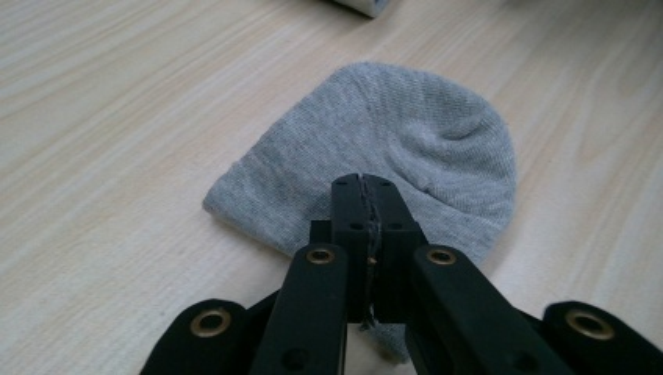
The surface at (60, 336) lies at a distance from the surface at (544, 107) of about 0.197 meters.
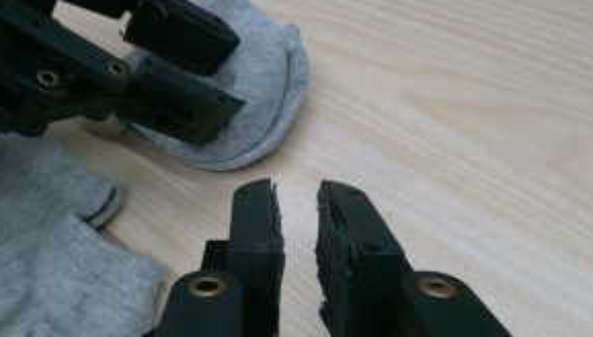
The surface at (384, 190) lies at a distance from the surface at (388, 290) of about 0.100 meters.
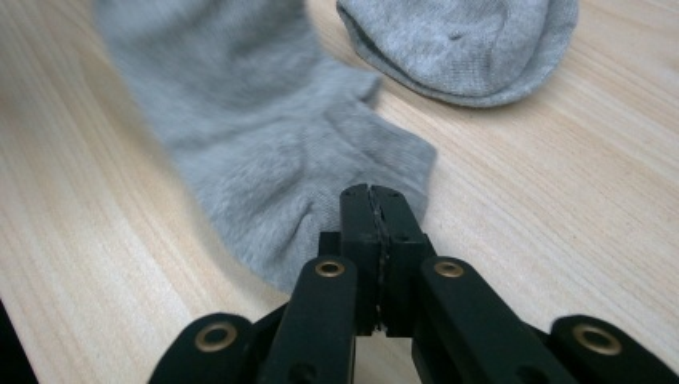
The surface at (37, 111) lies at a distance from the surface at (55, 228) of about 0.059 meters.
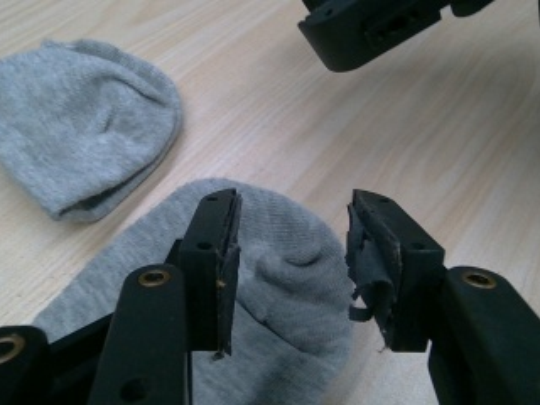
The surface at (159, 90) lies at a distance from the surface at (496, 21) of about 0.207 meters.
